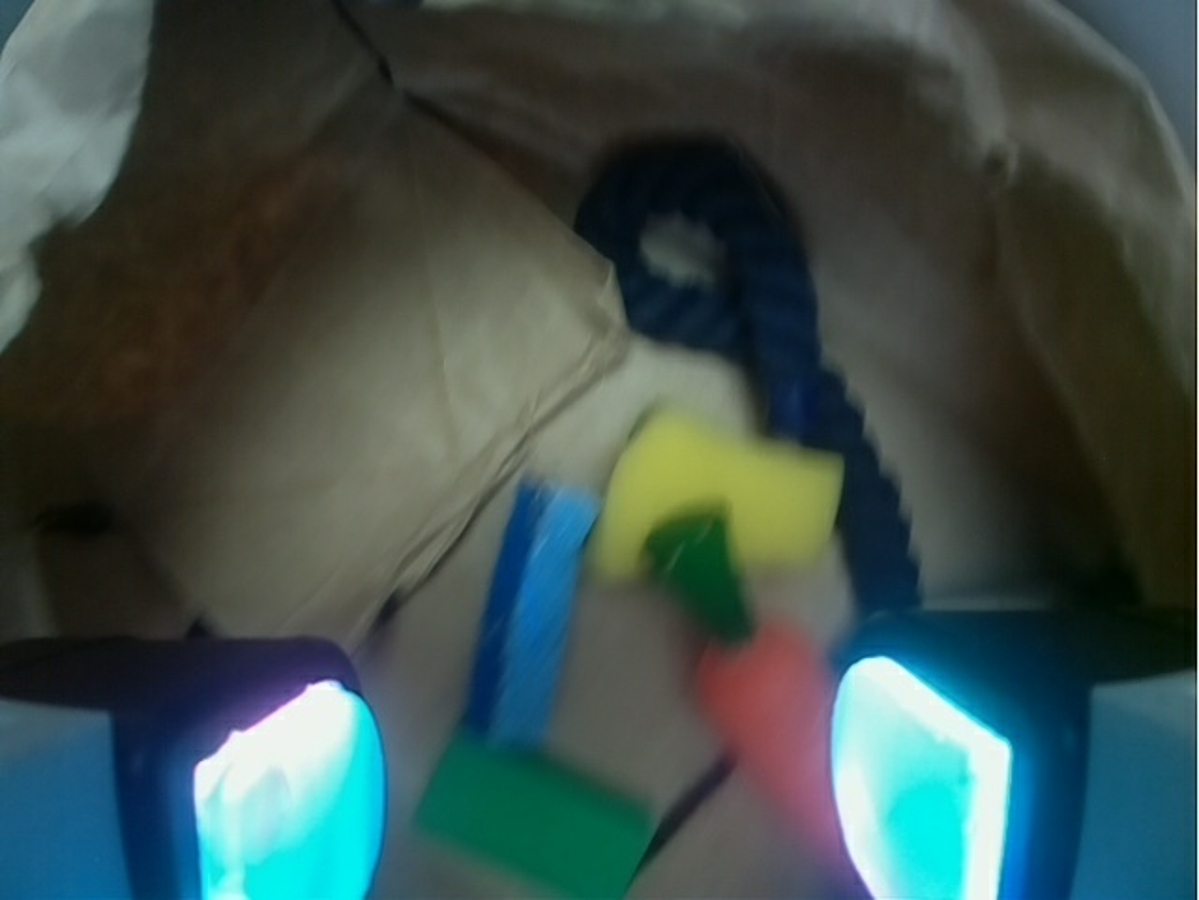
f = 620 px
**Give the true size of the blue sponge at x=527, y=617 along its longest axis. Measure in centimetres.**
Approx. 6.6 centimetres

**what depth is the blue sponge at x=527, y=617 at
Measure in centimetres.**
Approx. 14.7 centimetres

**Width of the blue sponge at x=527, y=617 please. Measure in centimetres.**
Approx. 2.0 centimetres

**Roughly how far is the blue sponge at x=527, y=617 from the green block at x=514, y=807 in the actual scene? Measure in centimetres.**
Approx. 5.7 centimetres

